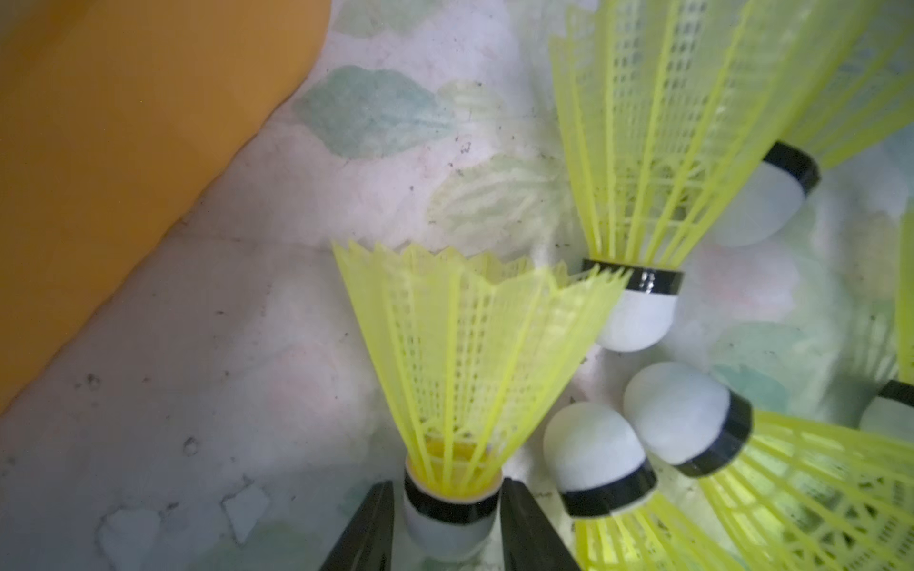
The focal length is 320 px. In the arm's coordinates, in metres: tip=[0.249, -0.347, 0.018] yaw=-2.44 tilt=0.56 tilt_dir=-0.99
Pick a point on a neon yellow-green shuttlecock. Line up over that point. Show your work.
Neon yellow-green shuttlecock: pixel (683, 82)
Where the gripper would land: (446, 486)
Error right in the picture ~ 0.053 m
Error up in the picture ~ 0.097 m
Picture right, in the arm's axes = (cos(yaw), sin(yaw)) = (cos(-2.44), sin(-2.44)) = (-0.764, -0.645)
Picture up, in the arm's axes = (-sin(yaw), cos(yaw)) = (0.645, -0.764)
Move = error right * picture right + error up * picture up = 0.053 * (-0.764, -0.645) + 0.097 * (0.645, -0.764) = (0.022, -0.108) m
Target = tip + move = (0.249, -0.347) + (0.022, -0.108) = (0.271, -0.455) m
Length of the move = sqrt(0.022**2 + (-0.108)**2) = 0.110 m
Lined up before the move (within 0.02 m)? 0.110 >= 0.02, so no
